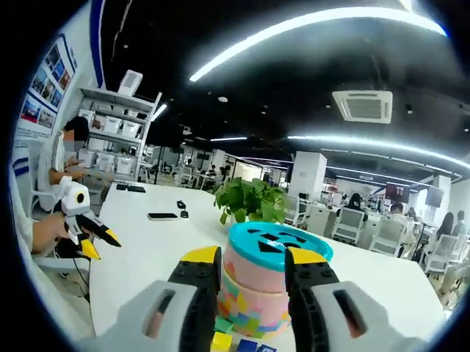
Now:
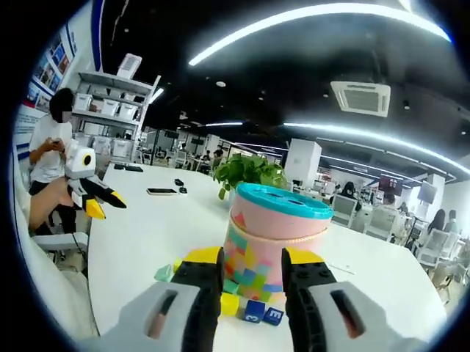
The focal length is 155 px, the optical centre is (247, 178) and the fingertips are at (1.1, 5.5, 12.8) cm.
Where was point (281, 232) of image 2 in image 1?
[274, 286]
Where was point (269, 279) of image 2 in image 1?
[262, 322]
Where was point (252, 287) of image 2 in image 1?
[246, 327]
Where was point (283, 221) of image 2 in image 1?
[275, 277]
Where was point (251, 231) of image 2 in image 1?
[242, 283]
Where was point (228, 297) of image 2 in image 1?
[221, 336]
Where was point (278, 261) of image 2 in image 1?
[270, 308]
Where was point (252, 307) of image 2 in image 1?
[244, 345]
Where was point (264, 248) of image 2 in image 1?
[256, 299]
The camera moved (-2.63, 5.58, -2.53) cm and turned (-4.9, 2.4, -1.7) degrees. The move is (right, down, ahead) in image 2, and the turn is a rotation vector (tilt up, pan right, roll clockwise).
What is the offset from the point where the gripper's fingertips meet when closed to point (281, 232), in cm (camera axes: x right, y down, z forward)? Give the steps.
Same point in image 1: (274, 286)
Lens distortion: too large to triangulate
Depth by eye: about 21.0 cm
Right of the camera: about 5.0 cm
Down from the camera: about 7.7 cm
Offset = (right, down, depth) - fingertips = (5.0, 7.7, 21.0) - (1.1, 5.5, 12.8) = (3.9, 2.2, 8.2) cm
Between the fingers? no
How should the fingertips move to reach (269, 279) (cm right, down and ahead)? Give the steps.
Same point in image 1: (262, 322)
Lens distortion: too large to triangulate
Depth by eye: about 21.8 cm
Right of the camera: about 3.7 cm
Down from the camera: about 17.0 cm
Offset = (right, down, depth) - fingertips = (3.7, 17.0, 21.8) - (1.1, 5.5, 12.8) = (2.6, 11.5, 9.0) cm
Between the fingers? no
